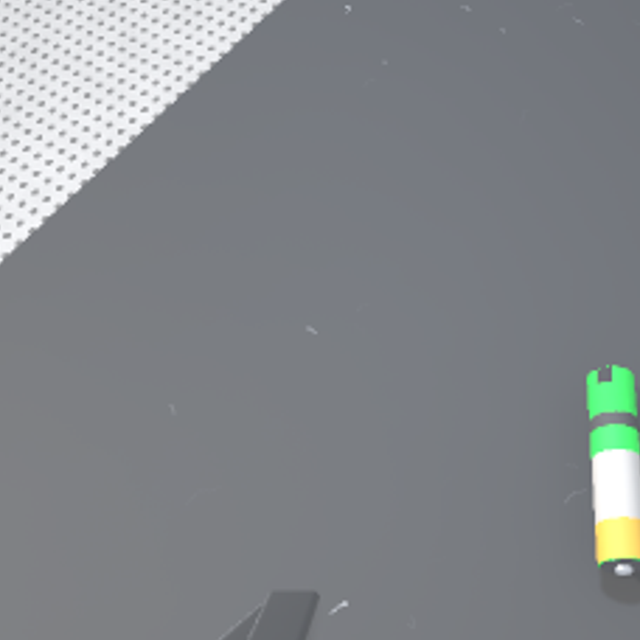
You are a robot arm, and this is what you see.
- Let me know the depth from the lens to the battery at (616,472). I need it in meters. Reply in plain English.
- Its depth is about 0.175 metres.
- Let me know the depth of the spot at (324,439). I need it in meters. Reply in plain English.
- Its depth is about 0.206 metres.
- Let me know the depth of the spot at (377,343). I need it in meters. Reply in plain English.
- Its depth is about 0.217 metres.
